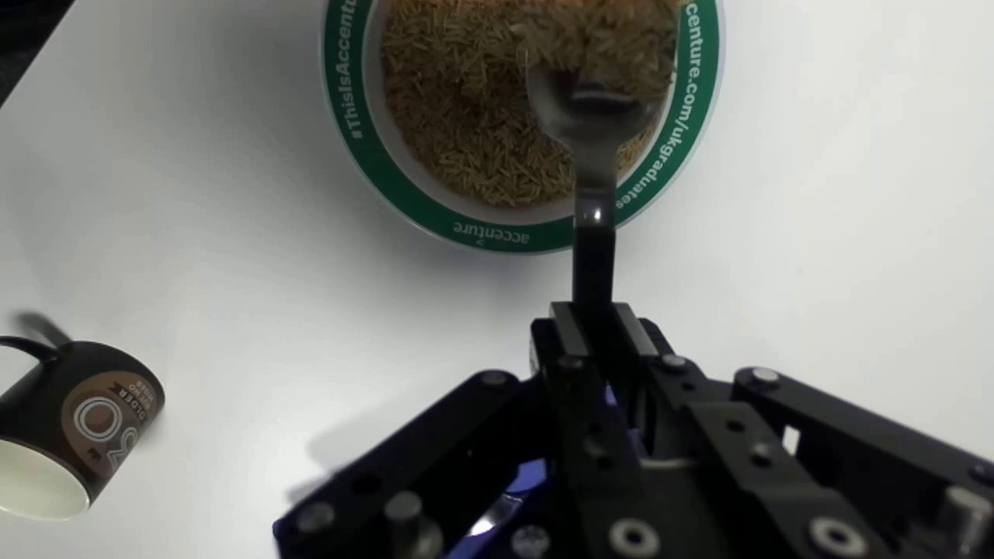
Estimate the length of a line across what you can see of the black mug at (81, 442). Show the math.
Physical size ≈ 11.7 cm
Edge pixels: (81, 341), (81, 512)
Apparent size = 512 - 341 = 171 px
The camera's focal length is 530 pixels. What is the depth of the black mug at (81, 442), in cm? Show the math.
Distance from the camera = focal length · physical size / apparent size = 530 · 11.7 / 171 = 36.3 cm
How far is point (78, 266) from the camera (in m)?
0.353
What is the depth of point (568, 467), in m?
0.086
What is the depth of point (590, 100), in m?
0.146
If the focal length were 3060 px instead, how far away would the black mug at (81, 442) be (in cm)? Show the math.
Distance from the camera = focal length · physical size / apparent size = 3060 · 11.7 / 171 = 209.4 cm
